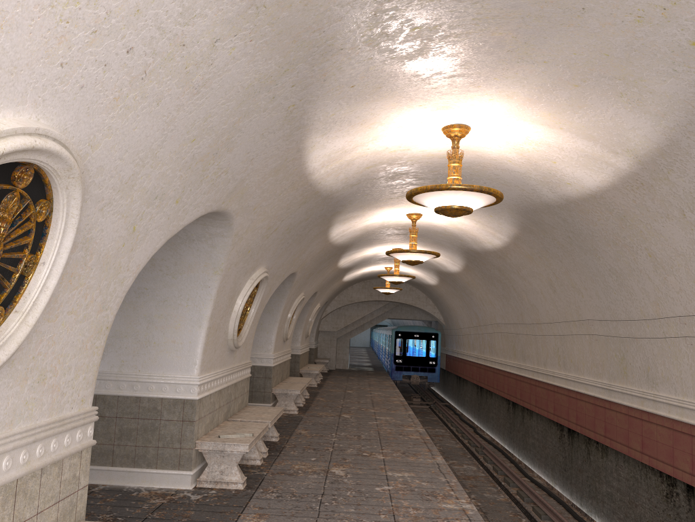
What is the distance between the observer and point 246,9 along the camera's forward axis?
3.11 m

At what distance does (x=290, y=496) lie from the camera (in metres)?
6.56

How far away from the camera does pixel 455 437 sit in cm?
1739

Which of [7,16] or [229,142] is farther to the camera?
[229,142]

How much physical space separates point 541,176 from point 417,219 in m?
4.02

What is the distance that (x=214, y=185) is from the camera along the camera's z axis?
4.79 metres

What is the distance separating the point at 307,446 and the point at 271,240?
351 centimetres

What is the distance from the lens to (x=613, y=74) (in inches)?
182

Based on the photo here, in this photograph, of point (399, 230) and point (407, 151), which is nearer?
point (407, 151)

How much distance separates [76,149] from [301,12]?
1491 mm

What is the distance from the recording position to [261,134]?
471 cm

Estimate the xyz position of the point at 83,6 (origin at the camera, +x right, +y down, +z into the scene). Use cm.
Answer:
(-102, -98, 232)

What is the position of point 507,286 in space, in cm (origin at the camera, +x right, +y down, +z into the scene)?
(350, 56, 1318)

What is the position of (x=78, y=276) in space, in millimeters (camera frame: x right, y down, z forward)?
(-1567, 93, 3505)

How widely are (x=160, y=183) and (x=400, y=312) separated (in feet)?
79.7

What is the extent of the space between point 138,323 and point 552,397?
8.20 m

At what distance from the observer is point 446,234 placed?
12606 millimetres

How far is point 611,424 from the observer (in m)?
8.92

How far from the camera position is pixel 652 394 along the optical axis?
769 centimetres

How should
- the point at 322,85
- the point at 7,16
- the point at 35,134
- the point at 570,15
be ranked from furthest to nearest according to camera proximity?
the point at 322,85, the point at 570,15, the point at 35,134, the point at 7,16

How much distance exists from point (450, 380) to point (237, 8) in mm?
23351

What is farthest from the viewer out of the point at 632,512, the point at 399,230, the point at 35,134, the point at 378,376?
the point at 378,376

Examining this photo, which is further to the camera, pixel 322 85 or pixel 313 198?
pixel 313 198
